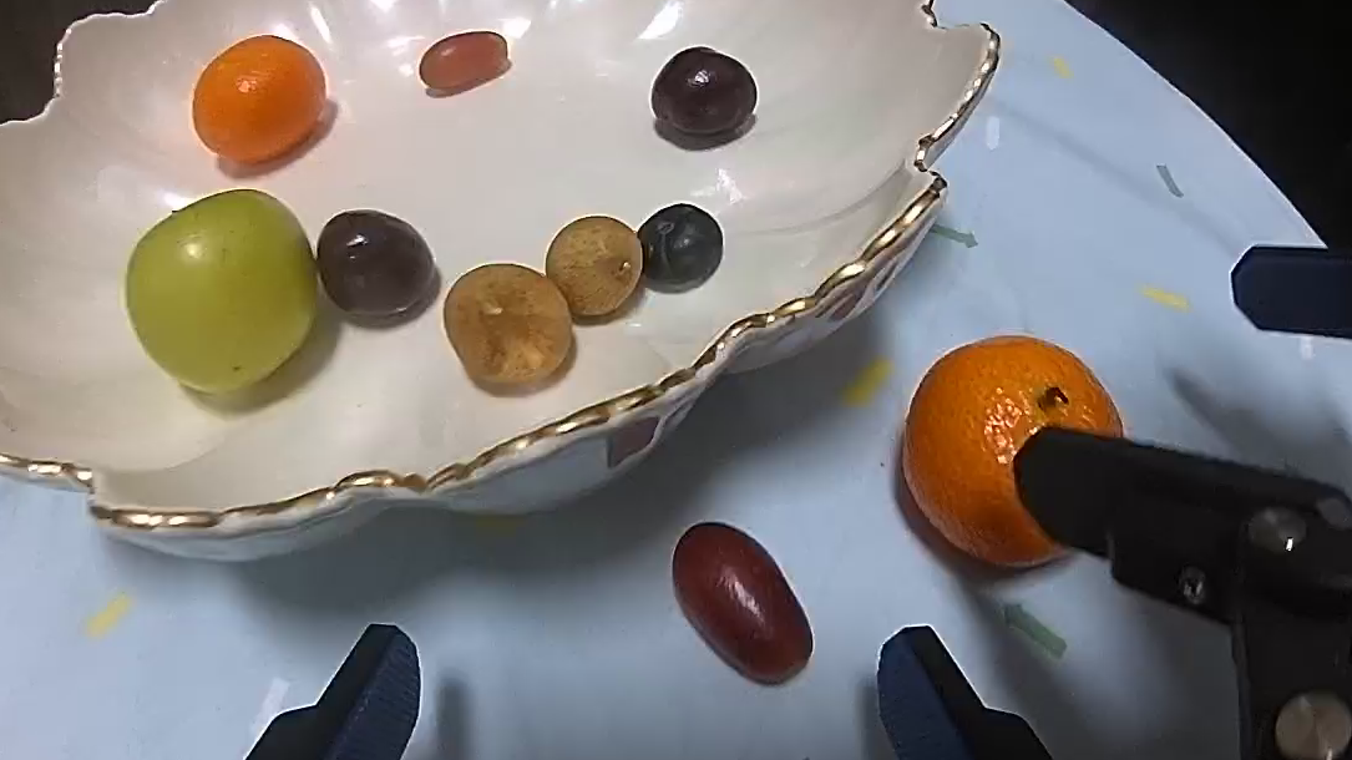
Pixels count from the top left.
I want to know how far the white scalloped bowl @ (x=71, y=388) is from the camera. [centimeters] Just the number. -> 14.5
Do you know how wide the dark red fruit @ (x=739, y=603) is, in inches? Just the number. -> 0.8
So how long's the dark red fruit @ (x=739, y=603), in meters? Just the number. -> 0.034
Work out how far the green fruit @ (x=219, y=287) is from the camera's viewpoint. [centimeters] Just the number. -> 14.6
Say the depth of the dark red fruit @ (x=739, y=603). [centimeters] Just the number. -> 13.6
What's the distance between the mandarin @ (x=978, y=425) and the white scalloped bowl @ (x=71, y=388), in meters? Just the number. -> 0.198
